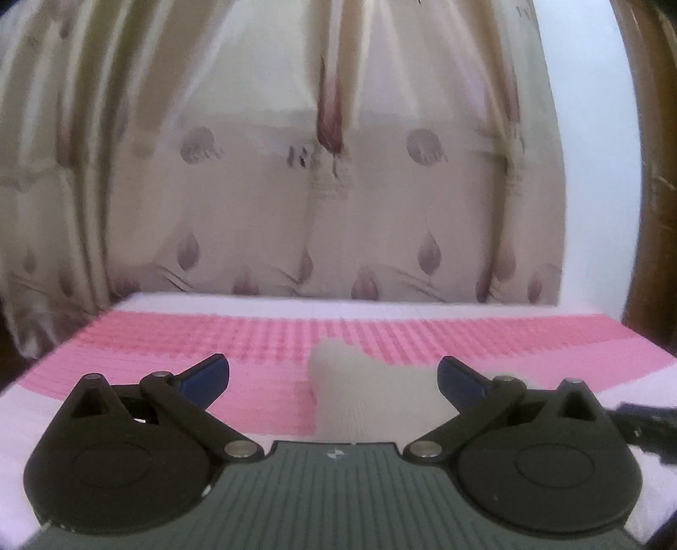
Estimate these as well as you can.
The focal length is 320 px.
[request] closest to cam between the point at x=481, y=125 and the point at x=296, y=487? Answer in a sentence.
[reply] In the depth comparison of the point at x=481, y=125 and the point at x=296, y=487, the closer one is the point at x=296, y=487.
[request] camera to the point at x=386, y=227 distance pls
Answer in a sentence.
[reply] The z-distance from the camera to the point at x=386, y=227 is 64.9 cm.
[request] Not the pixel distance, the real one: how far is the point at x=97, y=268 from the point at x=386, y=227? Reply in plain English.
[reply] Straight-line distance, the point at x=97, y=268 to the point at x=386, y=227: 64.6 cm.
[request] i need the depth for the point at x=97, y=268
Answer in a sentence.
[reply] Relative to the camera, the point at x=97, y=268 sits at a depth of 55.5 cm.
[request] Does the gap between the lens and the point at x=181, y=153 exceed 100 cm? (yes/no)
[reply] No.
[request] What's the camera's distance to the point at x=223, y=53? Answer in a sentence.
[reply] Along the camera's viewing axis, the point at x=223, y=53 is 51.3 cm out.
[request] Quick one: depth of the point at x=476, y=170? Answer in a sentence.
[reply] From the viewpoint of this photo, the point at x=476, y=170 is 62.2 cm away.
